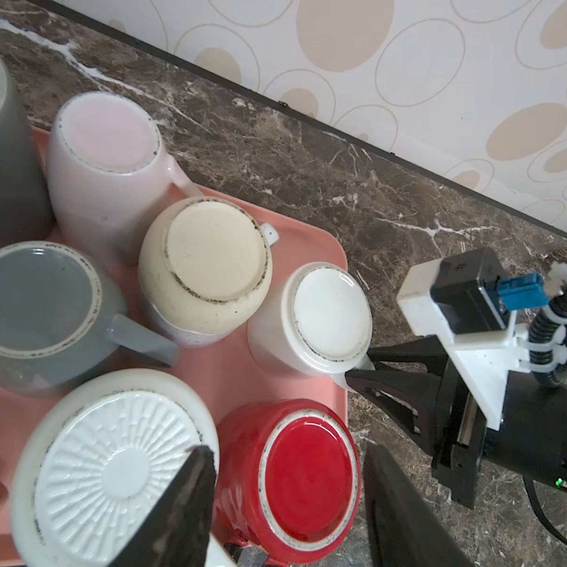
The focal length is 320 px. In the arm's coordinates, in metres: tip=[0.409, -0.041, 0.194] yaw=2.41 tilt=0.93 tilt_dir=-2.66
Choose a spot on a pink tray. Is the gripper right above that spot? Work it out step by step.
Pink tray: pixel (311, 248)
Spot straight below the gripper: (186, 440)
Error right in the image ≈ 0.113 m
Error up in the image ≈ 0.177 m
Image right, in the arm's axes = (cos(yaw), sin(yaw)) = (cos(2.41), sin(2.41)) = (-0.744, 0.668)
Image up, in the arm's axes = (-sin(yaw), cos(yaw)) = (-0.668, -0.744)
Move = error right · image right + error up · image up = 0.113 · (-0.744, 0.668) + 0.177 · (-0.668, -0.744) = (-0.202, -0.056) m
New position = tip + move = (0.409, -0.041) + (-0.202, -0.056) = (0.207, -0.097) m
Length of the move = √((-0.202)² + (-0.056)²) = 0.210 m
Lined up (within 0.02 m)? 0.210 ≥ 0.02, so no
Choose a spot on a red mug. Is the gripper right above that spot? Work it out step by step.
Red mug: pixel (306, 471)
Spot straight below the gripper: (186, 440)
Error right in the image ≈ 0.059 m
Error up in the image ≈ -0.014 m
Image right, in the arm's axes = (cos(yaw), sin(yaw)) = (cos(2.41), sin(2.41)) = (-0.744, 0.668)
Image up, in the arm's axes = (-sin(yaw), cos(yaw)) = (-0.668, -0.744)
Move = error right · image right + error up · image up = 0.059 · (-0.744, 0.668) + (-0.014) · (-0.668, -0.744) = (-0.035, 0.050) m
New position = tip + move = (0.409, -0.041) + (-0.035, 0.050) = (0.374, 0.009) m
Length of the move = √((-0.035)² + 0.050²) = 0.061 m
Lined up (within 0.02 m)? 0.061 ≥ 0.02, so no
